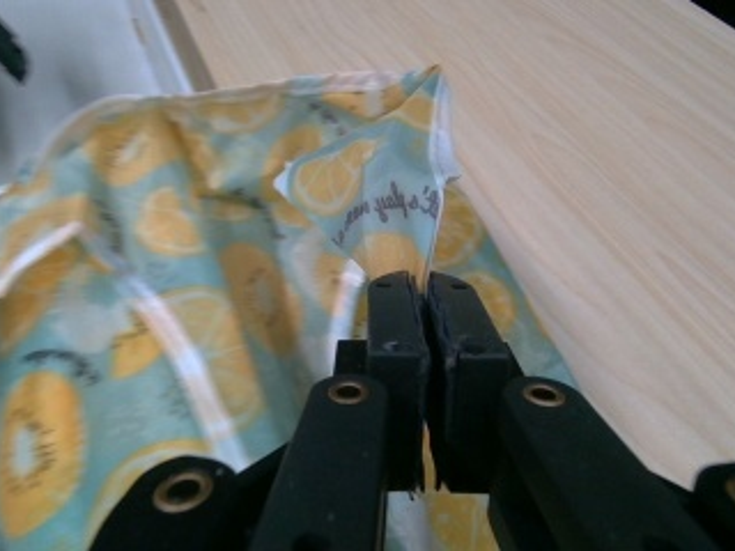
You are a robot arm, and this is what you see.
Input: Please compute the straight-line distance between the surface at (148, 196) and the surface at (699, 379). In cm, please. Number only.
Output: 24.2
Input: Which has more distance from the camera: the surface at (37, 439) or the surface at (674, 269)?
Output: surface at (674, 269)
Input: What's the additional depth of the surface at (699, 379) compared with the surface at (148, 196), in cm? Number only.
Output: 4.0
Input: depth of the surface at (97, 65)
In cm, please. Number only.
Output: 34.8
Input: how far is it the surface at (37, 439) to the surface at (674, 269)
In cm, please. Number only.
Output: 27.8
